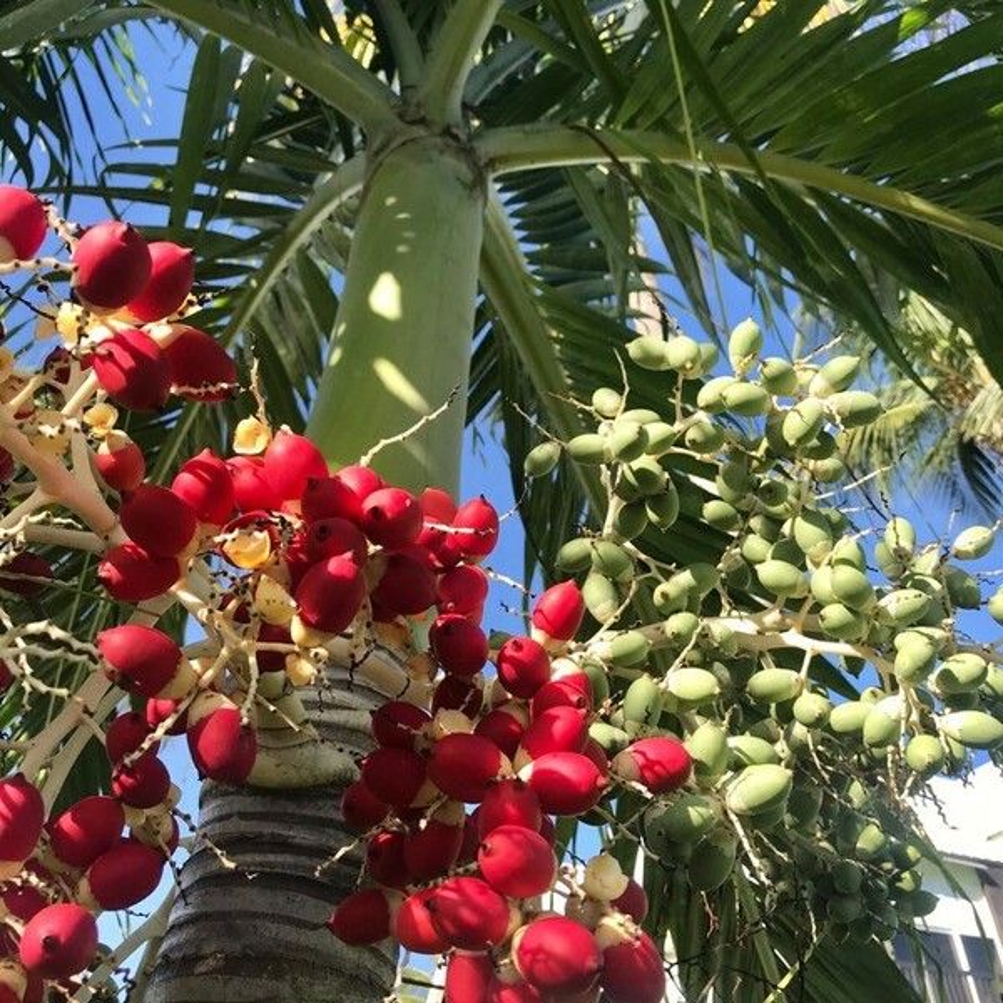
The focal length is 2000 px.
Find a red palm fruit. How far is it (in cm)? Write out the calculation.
Position in the image: (468, 913)
Opposite edges: (433, 893), (505, 933)
Size in pixels = √((505 − 433)² + (933 − 893)²) = 82 px
True size ≈ 3.2 cm
Distance = focal length × true size / size in pixels = 2000 × 3.2 / 82 = 78.0 cm
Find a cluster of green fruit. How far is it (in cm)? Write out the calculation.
Position in the image: (778, 632)
Opposite edges: (677, 336), (878, 933)
Size in pixels = √((878 − 677)² + (933 − 336)²) = 630 px
True size ≈ 30.5 cm
Distance = focal length × true size / size in pixels = 2000 × 30.5 / 630 = 96.8 cm
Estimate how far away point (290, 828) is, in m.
0.90
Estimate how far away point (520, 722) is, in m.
0.85
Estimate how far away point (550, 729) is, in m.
0.82
